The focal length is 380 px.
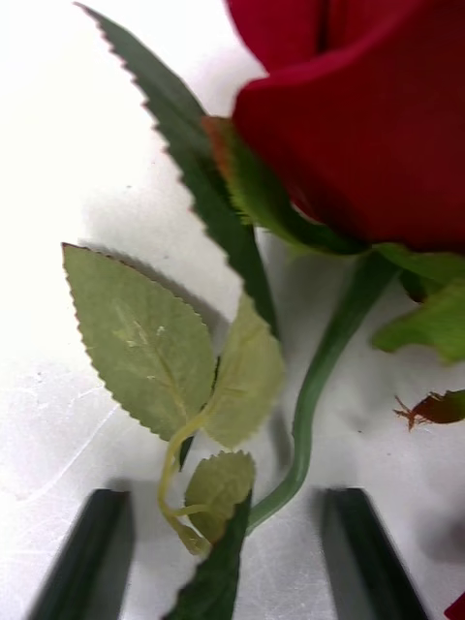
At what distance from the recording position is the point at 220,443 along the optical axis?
0.096 metres

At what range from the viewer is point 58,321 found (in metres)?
0.095

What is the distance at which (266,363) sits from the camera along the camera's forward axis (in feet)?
0.297

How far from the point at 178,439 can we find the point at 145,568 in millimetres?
41

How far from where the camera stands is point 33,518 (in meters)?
0.102

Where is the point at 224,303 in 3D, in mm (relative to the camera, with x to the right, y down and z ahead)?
(-1, -2, 95)

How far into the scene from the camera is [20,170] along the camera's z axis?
9.0cm

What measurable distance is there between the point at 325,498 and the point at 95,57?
12.4 centimetres

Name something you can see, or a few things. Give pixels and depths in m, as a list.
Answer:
- stem [321,387]: 0.097 m

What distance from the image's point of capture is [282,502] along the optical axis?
0.327 feet

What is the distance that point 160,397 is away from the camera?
97 mm

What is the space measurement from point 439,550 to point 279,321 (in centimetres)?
7.9

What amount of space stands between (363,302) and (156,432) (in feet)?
0.204

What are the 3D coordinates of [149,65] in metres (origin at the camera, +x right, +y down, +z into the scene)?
(-0.019, -0.056, 0.087)

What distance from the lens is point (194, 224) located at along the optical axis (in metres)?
0.093
